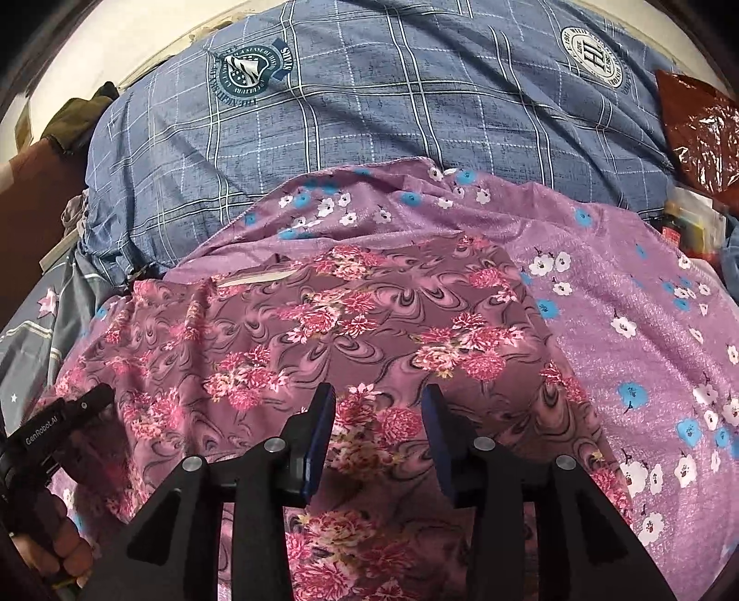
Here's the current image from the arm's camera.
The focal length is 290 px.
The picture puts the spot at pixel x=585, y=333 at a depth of 0.177 m.
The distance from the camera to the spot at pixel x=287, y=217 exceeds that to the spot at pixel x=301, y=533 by 0.238 m.
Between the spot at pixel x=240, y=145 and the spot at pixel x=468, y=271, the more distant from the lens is the spot at pixel x=240, y=145.
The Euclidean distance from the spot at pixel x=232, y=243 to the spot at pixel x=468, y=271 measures 0.314 m.
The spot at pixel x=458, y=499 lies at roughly 0.065 m from the camera.
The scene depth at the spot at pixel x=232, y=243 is 0.357 m.
